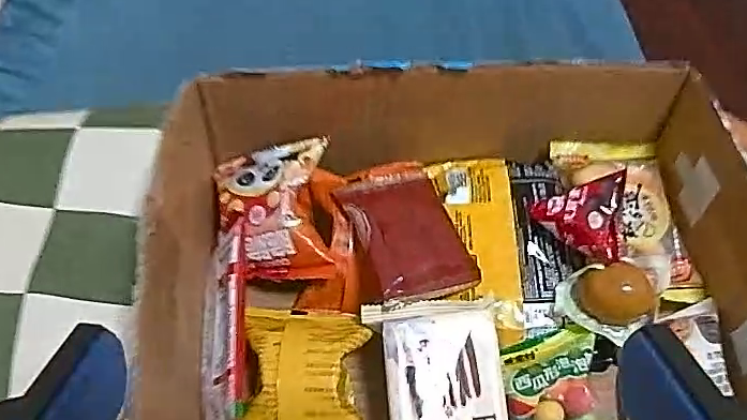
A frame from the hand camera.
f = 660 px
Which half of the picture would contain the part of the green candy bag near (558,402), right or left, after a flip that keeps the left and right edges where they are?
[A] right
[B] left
A
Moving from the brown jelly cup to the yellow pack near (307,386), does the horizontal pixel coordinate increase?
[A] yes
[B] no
B
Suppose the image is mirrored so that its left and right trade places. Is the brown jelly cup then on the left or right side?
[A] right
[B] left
B
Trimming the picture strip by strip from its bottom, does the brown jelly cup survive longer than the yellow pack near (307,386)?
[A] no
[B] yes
B
